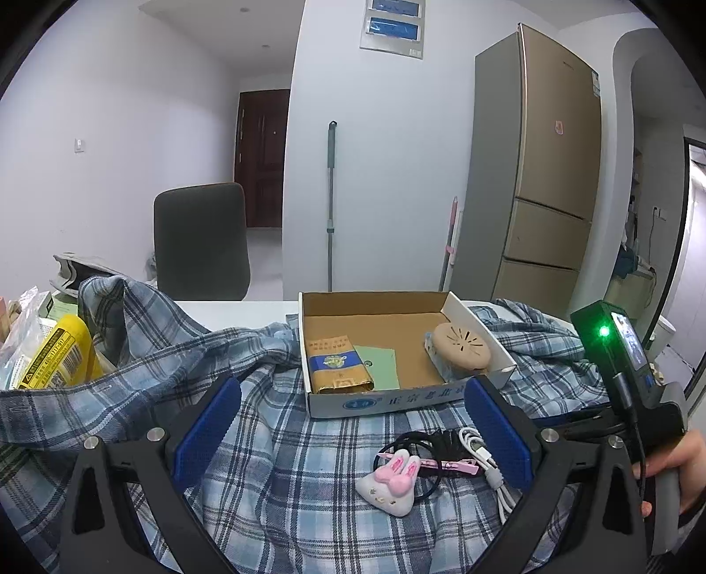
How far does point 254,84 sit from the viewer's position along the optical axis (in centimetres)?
281.6

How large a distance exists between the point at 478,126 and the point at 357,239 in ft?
2.927

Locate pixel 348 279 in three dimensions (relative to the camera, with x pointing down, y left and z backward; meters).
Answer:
(-0.101, 0.023, -1.485)

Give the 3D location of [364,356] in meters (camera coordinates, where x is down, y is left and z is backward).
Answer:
(0.070, -0.014, -0.320)

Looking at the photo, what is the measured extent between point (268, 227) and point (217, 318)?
373.6 centimetres

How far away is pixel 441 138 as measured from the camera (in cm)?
116.2

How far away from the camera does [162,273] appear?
2.847 feet

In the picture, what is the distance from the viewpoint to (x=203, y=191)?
770mm

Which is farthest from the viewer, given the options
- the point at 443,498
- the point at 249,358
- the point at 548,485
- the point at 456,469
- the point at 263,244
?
the point at 263,244

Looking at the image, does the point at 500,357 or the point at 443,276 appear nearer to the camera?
the point at 500,357

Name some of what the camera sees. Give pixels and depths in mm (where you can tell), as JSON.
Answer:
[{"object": "fridge", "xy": [538, 177], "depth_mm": 792}, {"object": "yellow packet", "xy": [58, 349]}, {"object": "white table", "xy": [238, 314], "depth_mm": 404}, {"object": "bunny clip", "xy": [393, 481], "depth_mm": 158}, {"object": "dark chair", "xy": [201, 241], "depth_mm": 856}]

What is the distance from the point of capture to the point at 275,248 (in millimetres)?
3126

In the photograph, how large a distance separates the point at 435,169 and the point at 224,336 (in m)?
1.323

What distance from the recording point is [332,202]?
1.279 metres

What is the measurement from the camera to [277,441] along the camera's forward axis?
0.700ft

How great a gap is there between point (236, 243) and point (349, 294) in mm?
771

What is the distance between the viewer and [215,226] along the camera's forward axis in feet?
2.828

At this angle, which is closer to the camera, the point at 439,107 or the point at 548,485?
the point at 548,485
